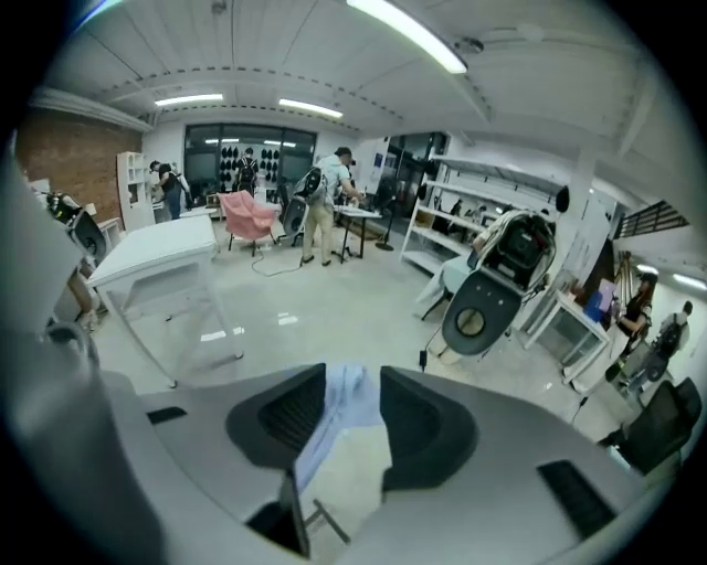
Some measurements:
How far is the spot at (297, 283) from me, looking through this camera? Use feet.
5.9 feet.
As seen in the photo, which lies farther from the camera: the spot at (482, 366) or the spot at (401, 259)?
The spot at (401, 259).
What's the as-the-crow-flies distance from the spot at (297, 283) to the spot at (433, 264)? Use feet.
7.2 feet.
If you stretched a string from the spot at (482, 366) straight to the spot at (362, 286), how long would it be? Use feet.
4.9 feet.
